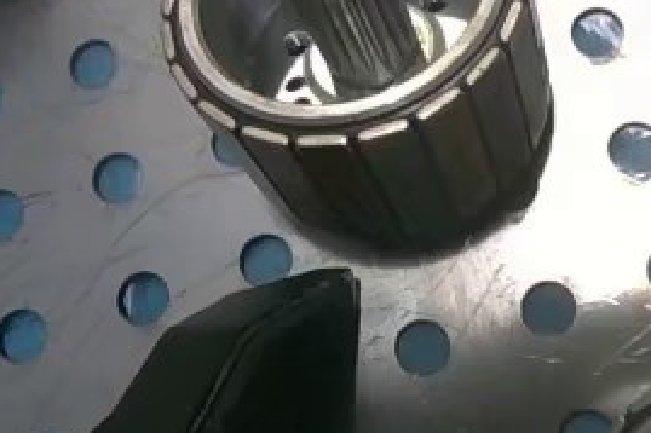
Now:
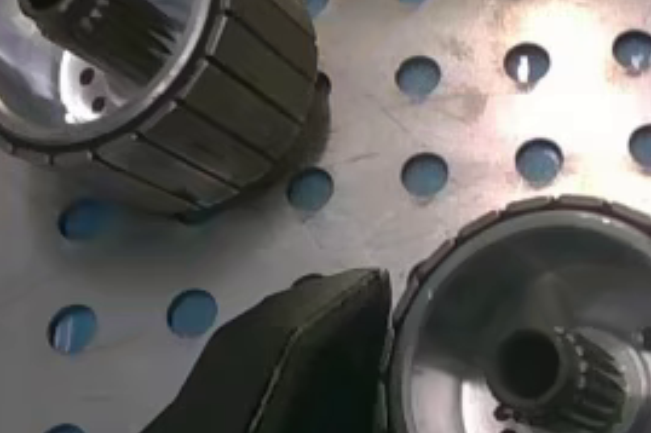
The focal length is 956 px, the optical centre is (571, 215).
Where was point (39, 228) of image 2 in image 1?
out of view
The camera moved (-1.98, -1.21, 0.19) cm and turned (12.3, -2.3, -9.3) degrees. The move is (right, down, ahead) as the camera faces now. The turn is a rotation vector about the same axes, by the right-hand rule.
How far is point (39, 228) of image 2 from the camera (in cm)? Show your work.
In image 1: out of view, so can't triangulate
Estimated depth ≈ 12.3 cm
